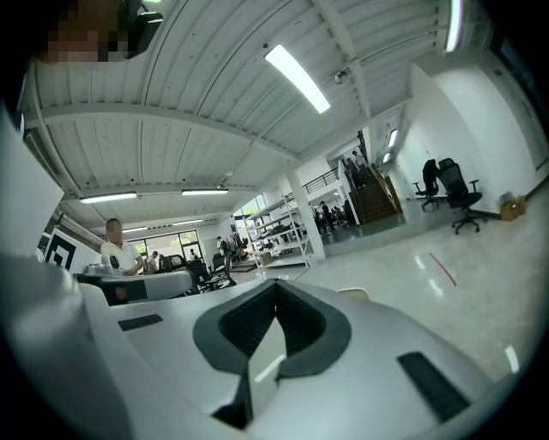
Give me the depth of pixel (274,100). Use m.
1.58
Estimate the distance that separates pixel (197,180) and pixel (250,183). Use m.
1.70
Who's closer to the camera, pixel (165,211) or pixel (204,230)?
pixel (165,211)
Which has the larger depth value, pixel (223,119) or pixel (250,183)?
pixel (250,183)
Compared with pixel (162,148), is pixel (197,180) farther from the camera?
yep
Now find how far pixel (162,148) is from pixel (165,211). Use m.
3.05
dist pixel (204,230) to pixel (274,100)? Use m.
5.54
